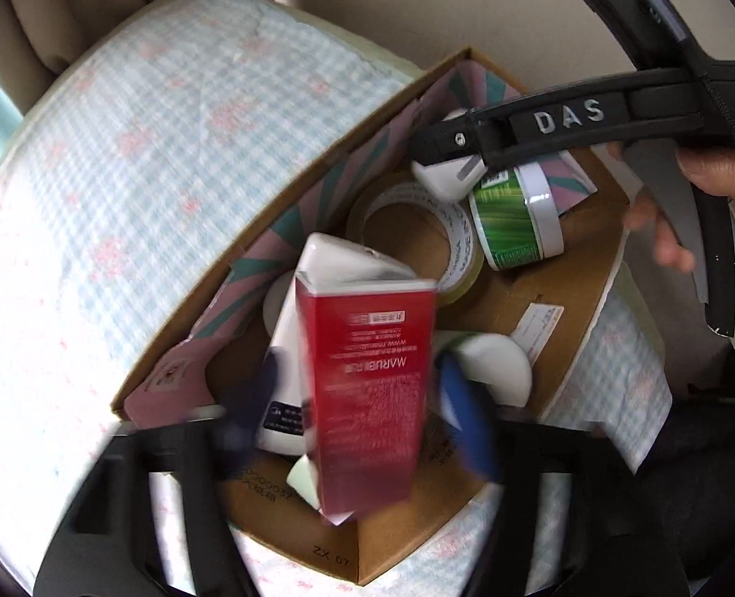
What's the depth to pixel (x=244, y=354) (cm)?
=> Around 20.8 cm.
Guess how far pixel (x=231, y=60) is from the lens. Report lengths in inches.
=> I'd say 9.0 in.
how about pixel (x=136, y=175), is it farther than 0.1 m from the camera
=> yes
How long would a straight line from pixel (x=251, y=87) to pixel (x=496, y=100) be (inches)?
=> It comes to 8.8 in.
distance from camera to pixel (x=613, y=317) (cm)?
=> Pixel (x=613, y=317) sits about 24.9 cm away.
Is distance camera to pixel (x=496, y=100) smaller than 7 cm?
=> no
